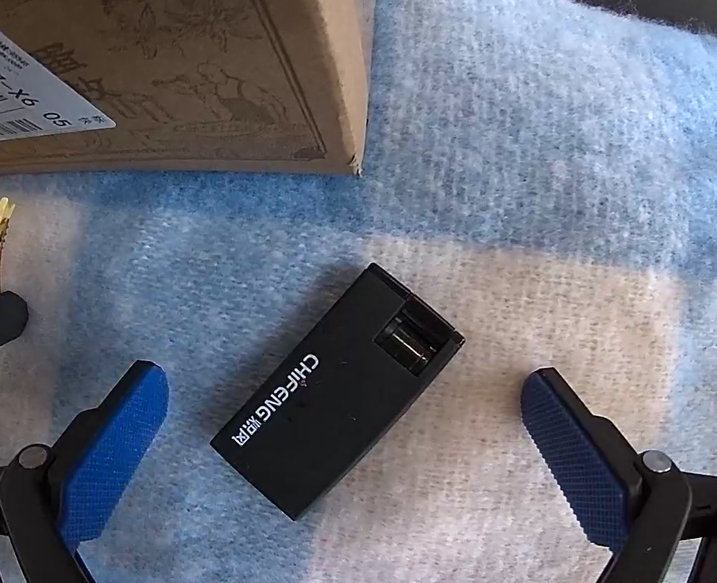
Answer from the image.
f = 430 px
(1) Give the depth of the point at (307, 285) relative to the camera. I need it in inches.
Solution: 4.6 in.
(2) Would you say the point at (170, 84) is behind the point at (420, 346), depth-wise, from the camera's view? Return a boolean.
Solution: False
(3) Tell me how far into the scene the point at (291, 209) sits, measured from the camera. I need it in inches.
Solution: 4.7 in.
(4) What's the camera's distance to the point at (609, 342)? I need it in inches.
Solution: 4.2 in.
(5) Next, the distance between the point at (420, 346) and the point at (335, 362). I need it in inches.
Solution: 0.9 in.
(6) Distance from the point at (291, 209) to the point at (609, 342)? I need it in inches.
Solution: 3.9 in.
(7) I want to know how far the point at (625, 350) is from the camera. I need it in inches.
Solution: 4.2 in.
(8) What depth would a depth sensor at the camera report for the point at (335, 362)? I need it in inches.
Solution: 4.2 in.
